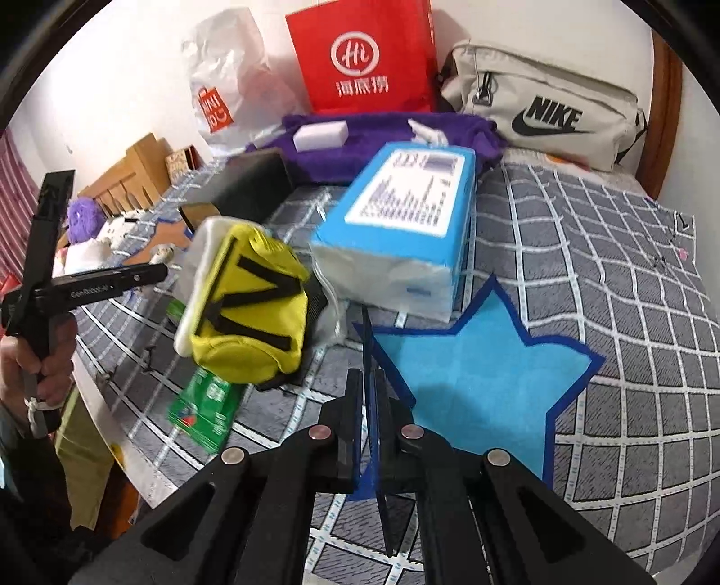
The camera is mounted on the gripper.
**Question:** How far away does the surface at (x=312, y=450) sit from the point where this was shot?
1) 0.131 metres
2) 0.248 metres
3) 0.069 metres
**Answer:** 3

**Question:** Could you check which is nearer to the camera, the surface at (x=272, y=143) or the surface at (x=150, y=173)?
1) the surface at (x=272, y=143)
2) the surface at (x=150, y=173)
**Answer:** 1

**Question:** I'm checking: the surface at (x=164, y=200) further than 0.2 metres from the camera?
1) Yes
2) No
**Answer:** 1

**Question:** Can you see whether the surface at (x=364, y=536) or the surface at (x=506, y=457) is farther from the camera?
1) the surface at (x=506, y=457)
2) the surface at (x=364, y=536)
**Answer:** 2

